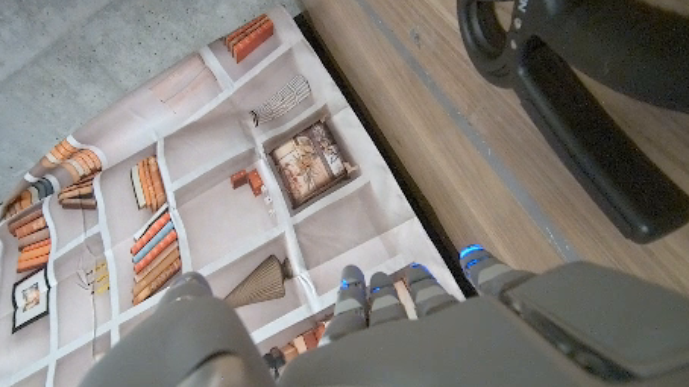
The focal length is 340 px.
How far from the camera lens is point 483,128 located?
295 mm

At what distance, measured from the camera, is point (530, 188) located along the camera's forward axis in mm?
268

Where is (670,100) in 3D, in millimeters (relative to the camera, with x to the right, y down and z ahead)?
(103, -26, 128)

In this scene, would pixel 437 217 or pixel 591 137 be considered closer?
pixel 591 137

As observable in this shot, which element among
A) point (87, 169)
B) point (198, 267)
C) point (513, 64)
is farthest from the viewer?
point (87, 169)

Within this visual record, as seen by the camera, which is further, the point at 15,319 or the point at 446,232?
the point at 15,319

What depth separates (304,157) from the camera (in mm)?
622

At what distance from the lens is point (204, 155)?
0.682m

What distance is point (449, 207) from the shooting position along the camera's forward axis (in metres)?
0.445

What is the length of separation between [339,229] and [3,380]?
2.257 feet

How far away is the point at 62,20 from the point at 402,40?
795mm

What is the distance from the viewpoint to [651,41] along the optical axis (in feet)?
0.436

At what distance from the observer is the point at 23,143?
83.8cm

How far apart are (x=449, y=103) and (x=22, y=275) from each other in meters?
0.869

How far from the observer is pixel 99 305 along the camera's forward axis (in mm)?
559

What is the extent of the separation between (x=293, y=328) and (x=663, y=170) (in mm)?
417

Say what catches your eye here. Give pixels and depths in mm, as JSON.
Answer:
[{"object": "clamp", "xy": [586, 99], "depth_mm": 186}]

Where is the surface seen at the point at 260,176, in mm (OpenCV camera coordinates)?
(-161, -27, 624)
